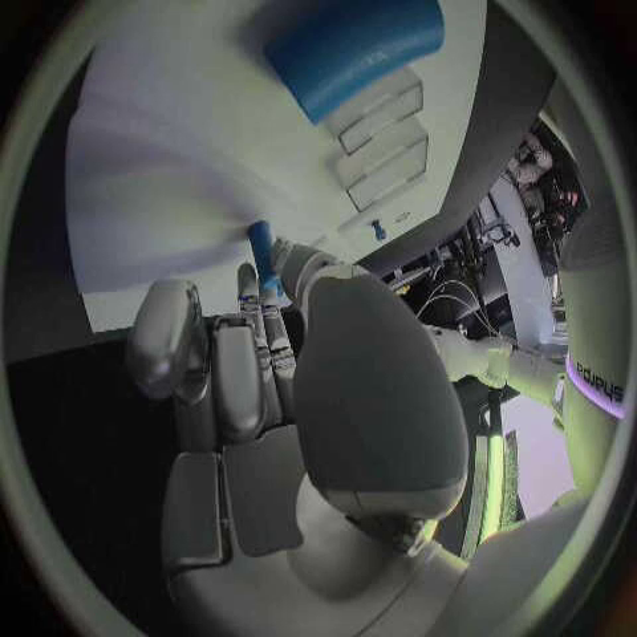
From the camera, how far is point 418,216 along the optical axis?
25.2 cm

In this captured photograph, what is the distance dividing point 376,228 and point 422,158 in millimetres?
103

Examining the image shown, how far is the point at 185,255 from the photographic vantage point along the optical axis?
118mm

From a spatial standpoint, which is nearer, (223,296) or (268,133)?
(268,133)

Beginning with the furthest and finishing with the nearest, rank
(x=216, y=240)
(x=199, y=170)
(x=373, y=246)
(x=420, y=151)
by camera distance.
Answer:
(x=373, y=246) > (x=216, y=240) > (x=420, y=151) > (x=199, y=170)

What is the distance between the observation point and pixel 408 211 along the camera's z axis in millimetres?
218

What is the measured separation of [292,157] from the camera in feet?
0.31

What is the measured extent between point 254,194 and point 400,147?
103mm

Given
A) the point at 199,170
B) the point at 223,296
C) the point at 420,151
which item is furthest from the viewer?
the point at 223,296

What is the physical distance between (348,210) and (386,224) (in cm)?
8.9

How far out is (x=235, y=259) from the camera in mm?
160

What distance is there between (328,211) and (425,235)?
0.35 metres

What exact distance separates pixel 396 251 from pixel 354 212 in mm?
272

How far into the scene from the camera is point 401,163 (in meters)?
0.10

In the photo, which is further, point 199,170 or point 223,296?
point 223,296

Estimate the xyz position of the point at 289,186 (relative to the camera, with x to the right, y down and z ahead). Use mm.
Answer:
(-18, -76, 116)

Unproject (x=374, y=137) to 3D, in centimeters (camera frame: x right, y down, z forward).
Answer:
(3.7, -8.8, 8.4)

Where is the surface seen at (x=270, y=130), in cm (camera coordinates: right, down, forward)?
(-2.3, -7.9, 7.3)

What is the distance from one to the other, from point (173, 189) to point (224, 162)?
0.105ft

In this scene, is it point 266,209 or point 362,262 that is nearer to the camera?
point 266,209

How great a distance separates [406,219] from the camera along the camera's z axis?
23.9 cm

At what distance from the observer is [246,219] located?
124mm

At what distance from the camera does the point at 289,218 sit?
0.15 m
